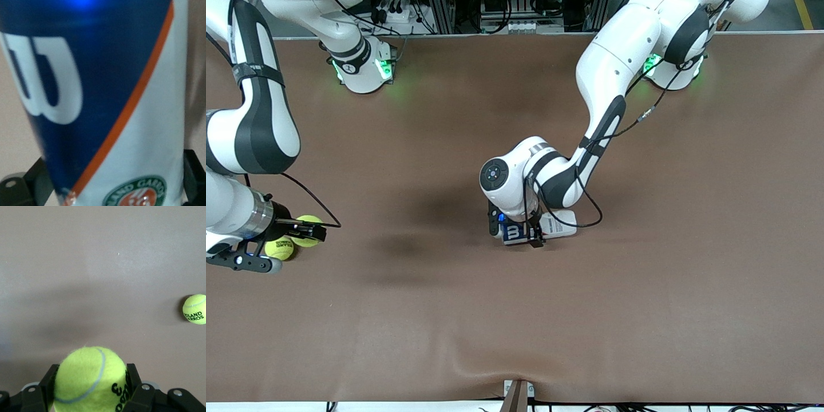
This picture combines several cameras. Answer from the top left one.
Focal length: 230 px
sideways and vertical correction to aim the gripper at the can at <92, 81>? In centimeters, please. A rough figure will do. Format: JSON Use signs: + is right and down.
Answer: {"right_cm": 0, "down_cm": -7}
